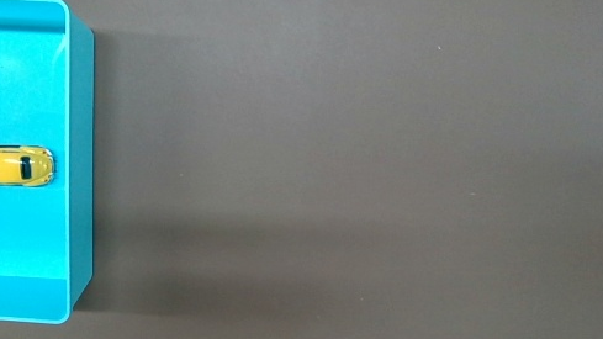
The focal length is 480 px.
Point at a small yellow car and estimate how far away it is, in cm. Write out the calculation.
Position in the image: (6, 168)
Opposite edges: (6, 147), (6, 185)
Apparent size = 185 - 147 = 38 px
Physical size: about 4.3 cm
Depth = focal length * physical size / apparent size = 480 * 4.3 / 38 = 54.3 cm
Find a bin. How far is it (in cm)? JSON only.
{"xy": [79, 158], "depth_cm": 50.4}
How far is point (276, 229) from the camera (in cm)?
57.6
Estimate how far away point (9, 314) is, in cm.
49.6
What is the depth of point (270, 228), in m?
0.58
